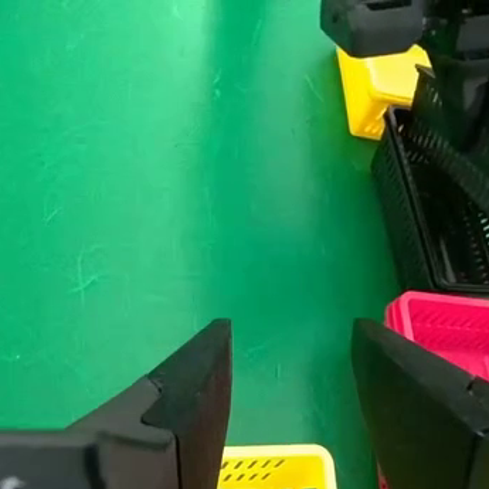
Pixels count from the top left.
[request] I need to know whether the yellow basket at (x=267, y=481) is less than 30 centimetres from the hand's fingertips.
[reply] yep
